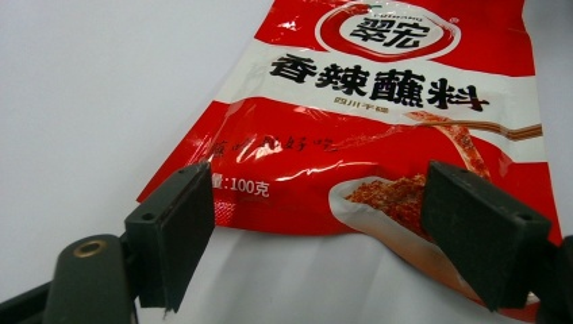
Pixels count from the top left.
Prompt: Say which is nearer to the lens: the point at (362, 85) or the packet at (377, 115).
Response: packet at (377, 115)

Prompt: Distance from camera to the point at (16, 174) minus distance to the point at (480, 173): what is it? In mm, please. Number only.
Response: 46

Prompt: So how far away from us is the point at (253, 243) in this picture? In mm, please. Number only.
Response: 124

